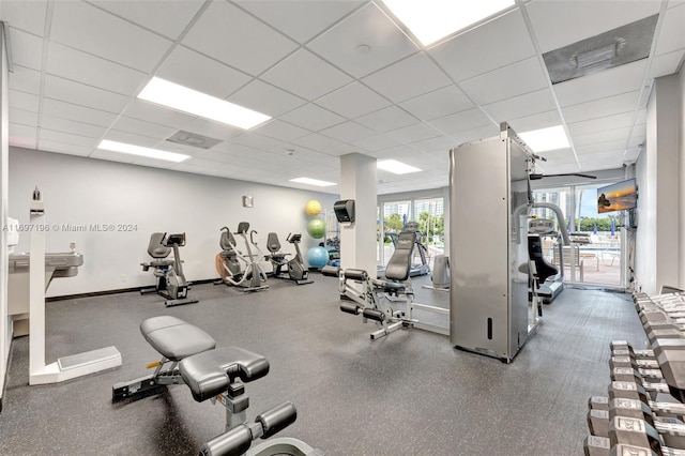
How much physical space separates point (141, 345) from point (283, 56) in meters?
3.31

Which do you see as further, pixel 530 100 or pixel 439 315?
pixel 439 315

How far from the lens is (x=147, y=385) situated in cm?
218

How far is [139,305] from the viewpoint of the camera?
4.91m

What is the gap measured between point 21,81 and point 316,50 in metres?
2.82

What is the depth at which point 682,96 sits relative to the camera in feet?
8.20

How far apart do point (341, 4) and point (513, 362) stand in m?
3.26

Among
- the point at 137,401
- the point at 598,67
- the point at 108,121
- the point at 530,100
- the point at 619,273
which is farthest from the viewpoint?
the point at 619,273

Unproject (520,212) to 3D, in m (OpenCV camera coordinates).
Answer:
(1.88, -0.16, 3.03)

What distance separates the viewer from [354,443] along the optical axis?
1656mm

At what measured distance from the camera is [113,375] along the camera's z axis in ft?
8.23

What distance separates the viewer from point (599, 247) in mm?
6938

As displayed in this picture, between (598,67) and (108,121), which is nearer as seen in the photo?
(598,67)

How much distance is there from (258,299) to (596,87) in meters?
5.63

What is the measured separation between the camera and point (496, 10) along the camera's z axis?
1.88 m

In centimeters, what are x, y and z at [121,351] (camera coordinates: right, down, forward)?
(-231, 129, 301)

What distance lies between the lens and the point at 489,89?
9.54 feet

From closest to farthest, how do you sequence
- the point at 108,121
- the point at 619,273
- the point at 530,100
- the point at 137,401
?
the point at 137,401, the point at 530,100, the point at 108,121, the point at 619,273

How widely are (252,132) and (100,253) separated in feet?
13.8

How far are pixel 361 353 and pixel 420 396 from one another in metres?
0.87

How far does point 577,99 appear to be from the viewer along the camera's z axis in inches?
123

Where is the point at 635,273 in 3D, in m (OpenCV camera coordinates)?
(5.39, 0.84, 5.30)

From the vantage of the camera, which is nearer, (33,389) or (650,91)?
(33,389)
